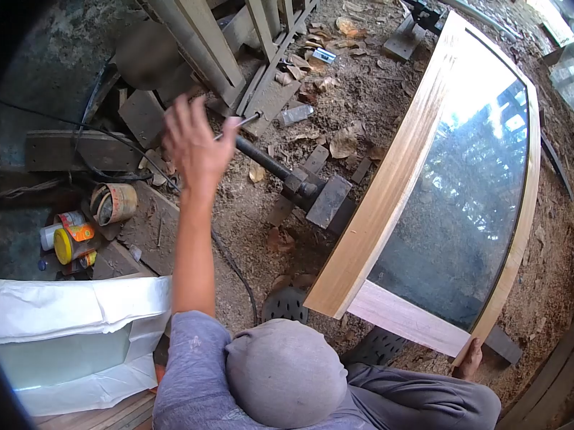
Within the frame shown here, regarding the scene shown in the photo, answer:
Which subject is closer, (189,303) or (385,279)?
(189,303)

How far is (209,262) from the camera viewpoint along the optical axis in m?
0.35

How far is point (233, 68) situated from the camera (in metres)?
0.36

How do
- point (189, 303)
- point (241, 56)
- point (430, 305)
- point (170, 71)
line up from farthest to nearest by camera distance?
point (241, 56) > point (170, 71) > point (430, 305) > point (189, 303)

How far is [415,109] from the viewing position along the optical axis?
372mm

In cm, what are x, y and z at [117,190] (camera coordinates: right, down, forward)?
(-44.2, -6.8, 44.5)

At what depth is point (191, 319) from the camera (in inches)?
11.52

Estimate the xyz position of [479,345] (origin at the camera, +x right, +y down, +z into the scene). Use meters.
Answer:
(0.465, 0.322, 0.310)

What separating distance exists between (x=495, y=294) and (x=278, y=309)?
56.4 cm

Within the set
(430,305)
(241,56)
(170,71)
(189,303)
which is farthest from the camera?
(241,56)

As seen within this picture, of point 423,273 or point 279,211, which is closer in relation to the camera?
point 423,273

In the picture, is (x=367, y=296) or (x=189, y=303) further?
(x=367, y=296)

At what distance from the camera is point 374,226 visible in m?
0.37

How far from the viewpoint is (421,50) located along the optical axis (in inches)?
19.83

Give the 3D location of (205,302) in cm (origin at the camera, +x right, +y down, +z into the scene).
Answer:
(-14.0, 14.6, 33.5)

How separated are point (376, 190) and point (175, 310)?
16.25 inches

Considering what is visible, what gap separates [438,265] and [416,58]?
68.2 centimetres

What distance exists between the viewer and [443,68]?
0.37 meters

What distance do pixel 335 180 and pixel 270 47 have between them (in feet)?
1.26

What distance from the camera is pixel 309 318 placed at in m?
0.56

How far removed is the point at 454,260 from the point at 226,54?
2.470 feet

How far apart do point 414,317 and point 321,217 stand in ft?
0.92

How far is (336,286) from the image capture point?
37.3cm
